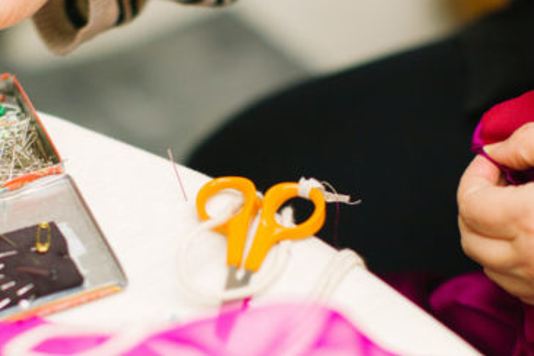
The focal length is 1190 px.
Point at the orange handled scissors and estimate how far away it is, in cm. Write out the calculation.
Position in the image: (263, 226)
Edges: (215, 229), (324, 199)
Size in pixels = √((324 − 215)² + (229 − 199)²) = 113 px
True size ≈ 5.5 cm
Distance from the camera = focal length × true size ÷ size in pixels = 1190 × 5.5 ÷ 113 = 57.9 cm
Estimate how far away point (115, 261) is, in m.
0.569
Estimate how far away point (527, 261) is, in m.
0.549
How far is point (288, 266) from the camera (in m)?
0.569
